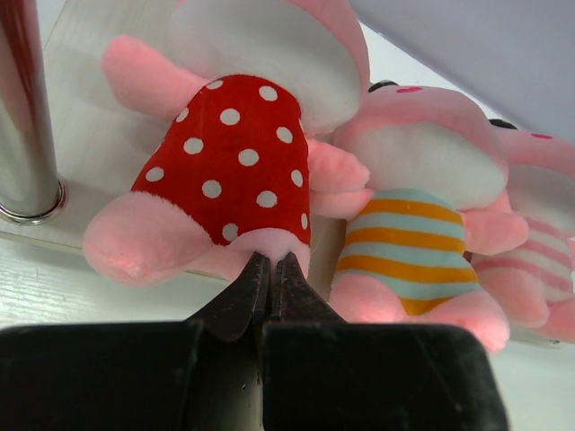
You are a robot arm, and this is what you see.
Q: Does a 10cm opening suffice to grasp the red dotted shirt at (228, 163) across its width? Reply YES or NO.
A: YES
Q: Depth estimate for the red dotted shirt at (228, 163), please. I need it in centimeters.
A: 14.4cm
